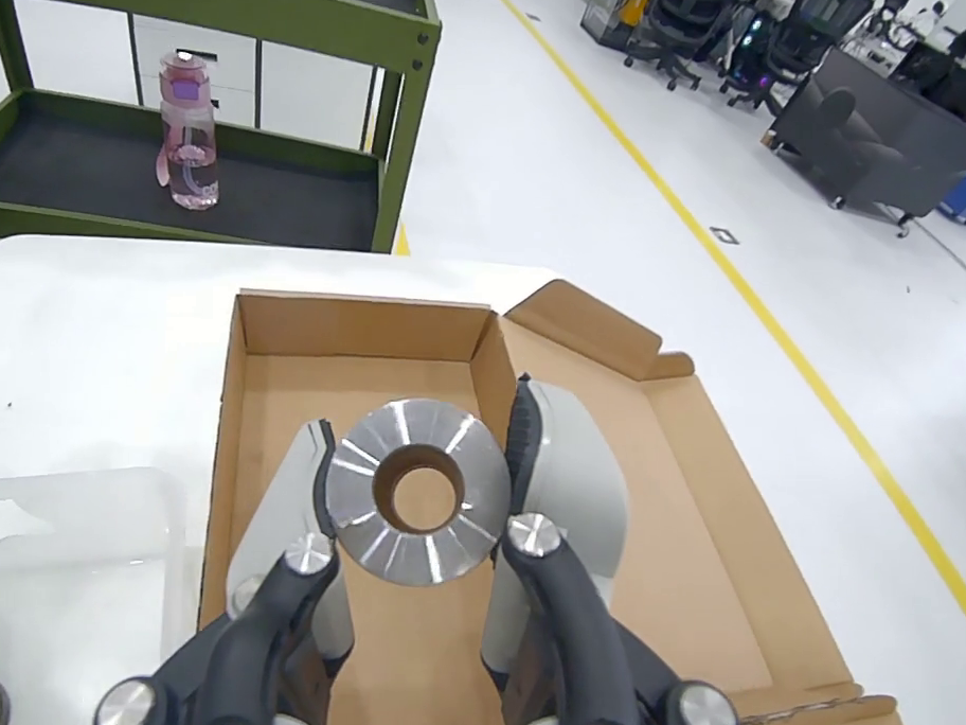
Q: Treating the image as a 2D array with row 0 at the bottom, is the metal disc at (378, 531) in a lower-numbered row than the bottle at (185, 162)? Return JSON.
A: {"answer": "yes"}
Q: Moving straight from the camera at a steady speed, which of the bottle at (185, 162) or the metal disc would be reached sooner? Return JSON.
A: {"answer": "the metal disc"}
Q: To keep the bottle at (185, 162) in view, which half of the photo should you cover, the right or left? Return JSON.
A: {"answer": "right"}
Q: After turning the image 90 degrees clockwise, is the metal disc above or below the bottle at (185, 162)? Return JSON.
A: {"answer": "below"}
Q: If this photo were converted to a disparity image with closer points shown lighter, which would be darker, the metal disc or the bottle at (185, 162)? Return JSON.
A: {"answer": "the bottle"}
